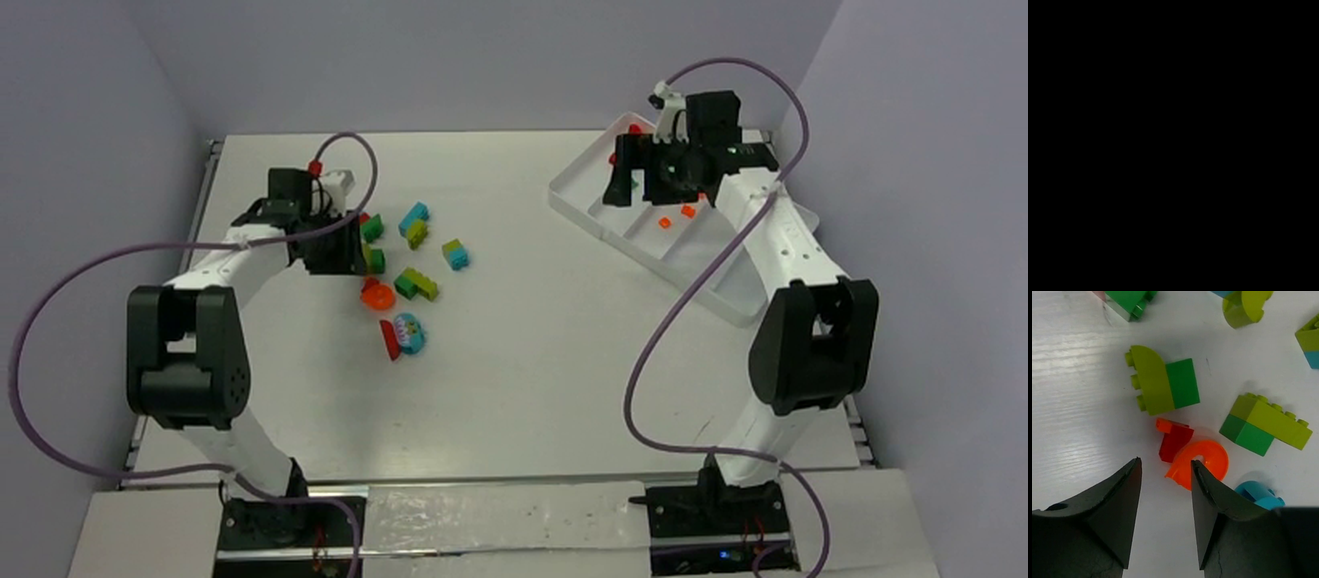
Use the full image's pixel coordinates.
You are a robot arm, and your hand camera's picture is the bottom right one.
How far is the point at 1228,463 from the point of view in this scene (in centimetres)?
21.0

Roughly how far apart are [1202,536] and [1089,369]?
0.472ft

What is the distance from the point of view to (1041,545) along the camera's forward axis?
4.6 cm

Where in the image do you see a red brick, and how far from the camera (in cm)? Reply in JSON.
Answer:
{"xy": [1174, 441], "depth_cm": 19.0}

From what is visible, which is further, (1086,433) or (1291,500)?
(1291,500)

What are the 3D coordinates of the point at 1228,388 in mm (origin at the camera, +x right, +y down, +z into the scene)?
(46, -40, 203)

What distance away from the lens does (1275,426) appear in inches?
7.42

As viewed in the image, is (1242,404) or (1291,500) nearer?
(1242,404)

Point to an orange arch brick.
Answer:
[1205, 460]

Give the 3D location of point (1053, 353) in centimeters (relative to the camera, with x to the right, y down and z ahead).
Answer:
(-8.7, -5.8, 16.6)

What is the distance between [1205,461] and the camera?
20.6 cm

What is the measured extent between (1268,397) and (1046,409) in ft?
0.61

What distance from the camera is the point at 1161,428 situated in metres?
0.18

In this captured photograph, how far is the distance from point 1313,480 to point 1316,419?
7.1 centimetres

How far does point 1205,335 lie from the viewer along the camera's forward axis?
18.6 centimetres

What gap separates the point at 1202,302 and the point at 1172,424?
0.10 m

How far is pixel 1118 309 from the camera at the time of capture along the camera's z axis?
0.15 meters

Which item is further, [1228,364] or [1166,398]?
[1228,364]

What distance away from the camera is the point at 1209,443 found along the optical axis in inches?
7.76
